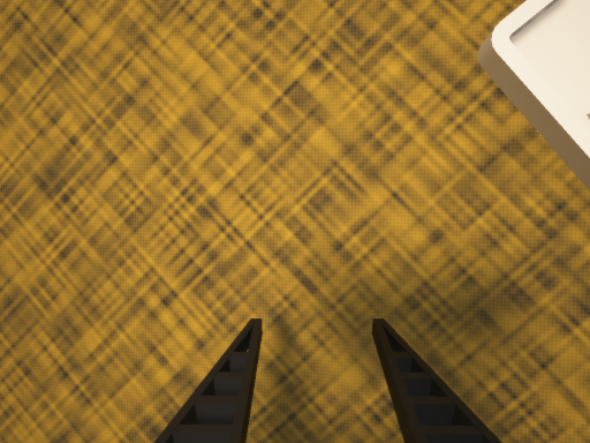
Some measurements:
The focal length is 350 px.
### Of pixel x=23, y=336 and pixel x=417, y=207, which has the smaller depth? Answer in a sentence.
The nearer to the camera, of pixel x=23, y=336 and pixel x=417, y=207, is pixel x=417, y=207.

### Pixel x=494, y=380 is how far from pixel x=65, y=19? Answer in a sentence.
A string stretched from pixel x=65, y=19 to pixel x=494, y=380 would measure 28.9cm.

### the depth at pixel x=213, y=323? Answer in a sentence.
Measured from the camera, pixel x=213, y=323 is 18.4cm away.

